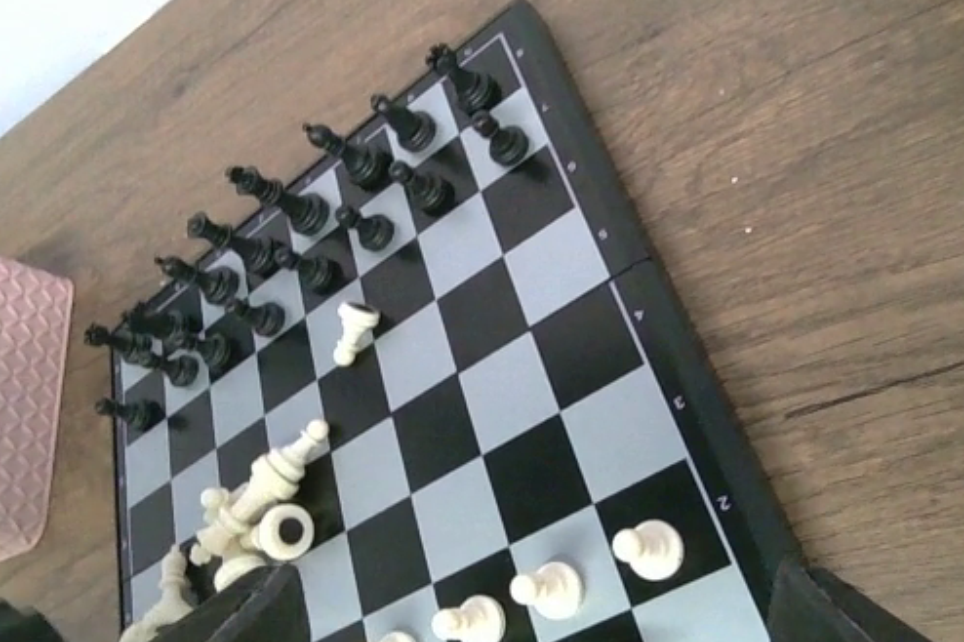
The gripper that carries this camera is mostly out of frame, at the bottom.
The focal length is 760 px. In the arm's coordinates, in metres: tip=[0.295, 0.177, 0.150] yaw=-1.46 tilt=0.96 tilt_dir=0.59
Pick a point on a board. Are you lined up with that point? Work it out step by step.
Board: pixel (531, 408)
Going straight down, the gripper lands at: (813, 629)
Gap right in the image ~ -0.077 m
Gap up in the image ~ 0.067 m
Image right, in the arm's axes = (cos(yaw), sin(yaw)) = (cos(-1.46), sin(-1.46)) = (0.111, -0.994)
Image up, in the arm's axes = (-sin(yaw), cos(yaw)) = (0.994, 0.111)
Move = gap right * image right + gap up * image up = -0.077 * (0.111, -0.994) + 0.067 * (0.994, 0.111) = (0.058, 0.084) m
New position = tip + move = (0.295, 0.177) + (0.058, 0.084) = (0.353, 0.261) m
Length of the move = sqrt(0.058**2 + 0.084**2) = 0.102 m
Lined up (within 0.02 m)? 0.102 >= 0.02, so no
